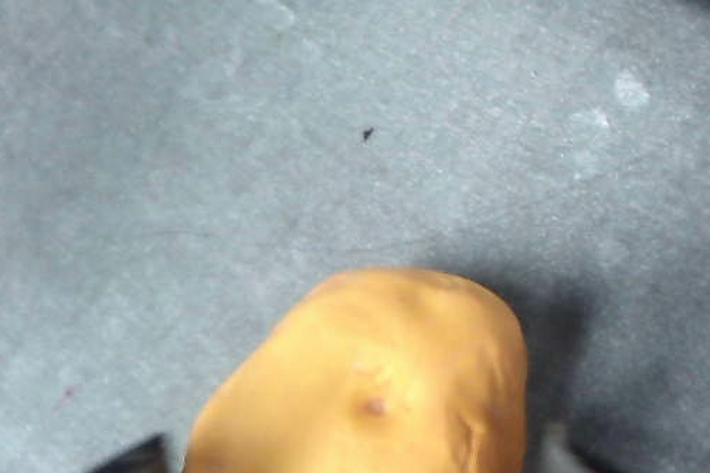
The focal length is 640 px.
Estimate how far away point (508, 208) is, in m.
0.166
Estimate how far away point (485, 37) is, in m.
0.177
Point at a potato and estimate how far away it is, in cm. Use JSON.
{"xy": [353, 462], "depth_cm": 10.3}
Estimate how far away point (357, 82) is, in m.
0.182
